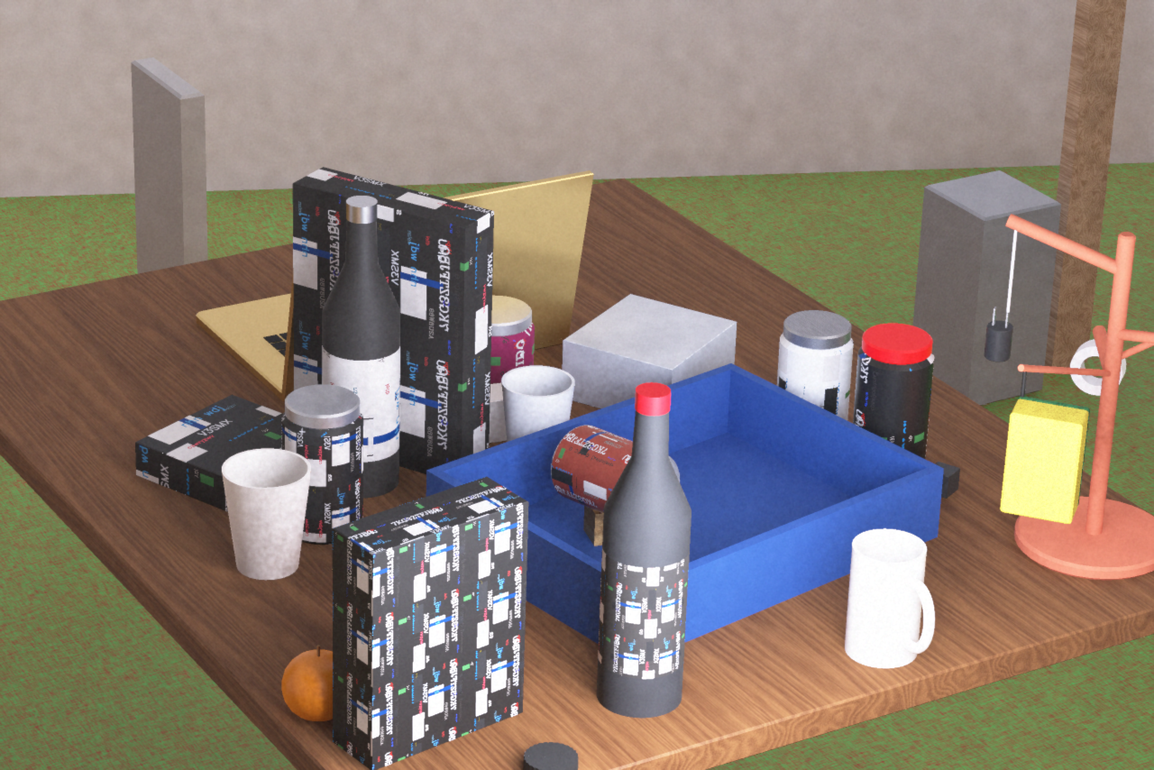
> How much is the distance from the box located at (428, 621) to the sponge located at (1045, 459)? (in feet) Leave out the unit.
1.9
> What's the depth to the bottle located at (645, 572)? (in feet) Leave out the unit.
9.1
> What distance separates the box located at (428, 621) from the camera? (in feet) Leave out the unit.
8.9
